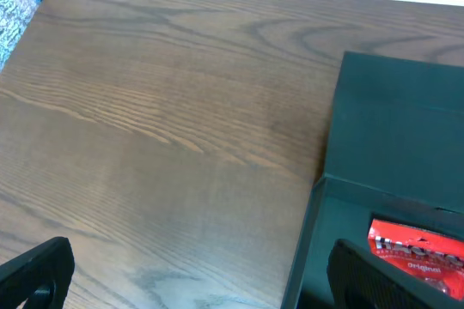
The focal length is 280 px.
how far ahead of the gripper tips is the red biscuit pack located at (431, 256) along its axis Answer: Roughly 6.8 inches.
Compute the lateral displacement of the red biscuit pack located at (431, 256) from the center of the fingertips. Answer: 11.1 inches to the right.
